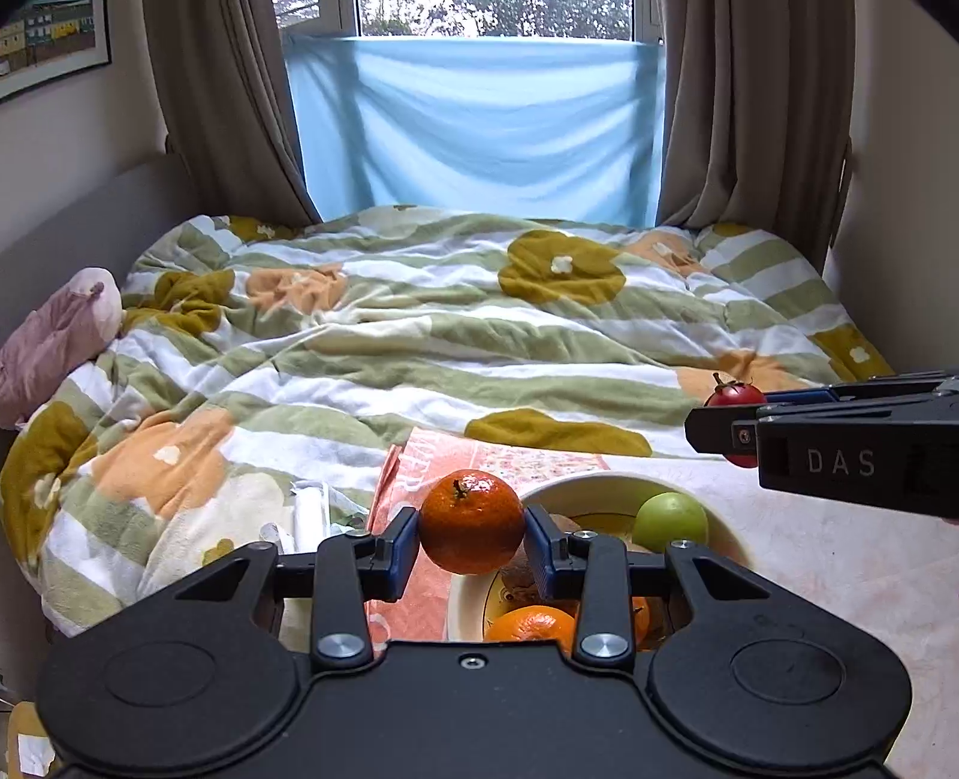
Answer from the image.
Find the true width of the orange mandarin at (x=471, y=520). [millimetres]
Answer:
33 millimetres
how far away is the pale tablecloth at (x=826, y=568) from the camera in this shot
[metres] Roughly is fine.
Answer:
0.25 metres
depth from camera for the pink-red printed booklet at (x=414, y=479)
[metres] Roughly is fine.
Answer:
0.34 metres
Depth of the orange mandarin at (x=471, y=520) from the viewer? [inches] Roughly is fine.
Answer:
5 inches
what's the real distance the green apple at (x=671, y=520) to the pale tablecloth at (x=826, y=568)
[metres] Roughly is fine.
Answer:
0.17 metres
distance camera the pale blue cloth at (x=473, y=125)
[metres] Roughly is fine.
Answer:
1.16 metres
